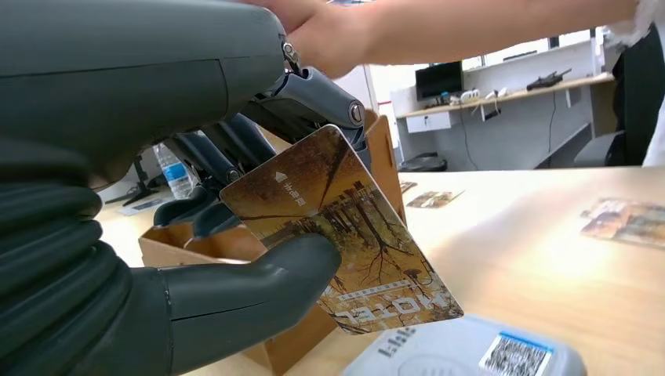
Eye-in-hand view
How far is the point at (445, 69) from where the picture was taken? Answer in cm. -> 238.6 centimeters
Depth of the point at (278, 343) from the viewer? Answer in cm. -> 19.0 centimeters
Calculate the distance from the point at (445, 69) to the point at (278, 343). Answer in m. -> 2.530 meters
